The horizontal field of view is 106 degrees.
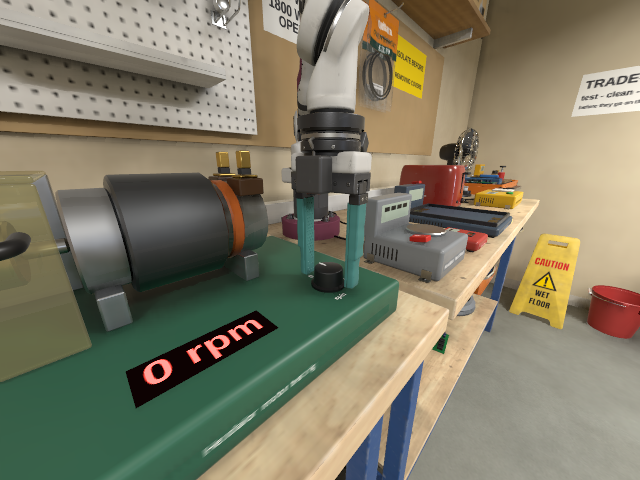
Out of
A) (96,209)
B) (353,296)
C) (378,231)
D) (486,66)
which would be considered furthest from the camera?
(486,66)

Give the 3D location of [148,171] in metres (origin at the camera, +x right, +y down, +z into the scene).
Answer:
(-0.425, -0.170, 0.593)

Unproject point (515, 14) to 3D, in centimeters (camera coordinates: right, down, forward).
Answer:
(148.3, -171.1, 181.7)

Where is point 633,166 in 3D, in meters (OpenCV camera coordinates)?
(2.078, -0.487, 1.587)

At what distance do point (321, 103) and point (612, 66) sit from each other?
2.54 meters

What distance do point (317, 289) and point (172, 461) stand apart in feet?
0.61

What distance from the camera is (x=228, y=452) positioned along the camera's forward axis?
169 mm

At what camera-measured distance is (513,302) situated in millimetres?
1837

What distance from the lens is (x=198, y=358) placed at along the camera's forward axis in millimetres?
190

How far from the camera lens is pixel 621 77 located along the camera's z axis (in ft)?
5.07

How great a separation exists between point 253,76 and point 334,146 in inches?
26.10

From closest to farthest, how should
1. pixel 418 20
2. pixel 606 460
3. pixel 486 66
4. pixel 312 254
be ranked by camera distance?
pixel 312 254 → pixel 606 460 → pixel 418 20 → pixel 486 66

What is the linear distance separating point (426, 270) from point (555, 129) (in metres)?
2.27

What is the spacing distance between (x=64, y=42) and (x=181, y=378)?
557mm

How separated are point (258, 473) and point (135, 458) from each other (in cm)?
7.7

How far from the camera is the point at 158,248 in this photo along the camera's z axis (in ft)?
0.73

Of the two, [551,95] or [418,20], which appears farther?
[551,95]

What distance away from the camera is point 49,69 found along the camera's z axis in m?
0.43

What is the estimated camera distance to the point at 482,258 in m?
0.53

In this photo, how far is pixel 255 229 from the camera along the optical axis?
1.005 ft

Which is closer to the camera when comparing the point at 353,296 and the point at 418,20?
the point at 353,296

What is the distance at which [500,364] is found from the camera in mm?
1373
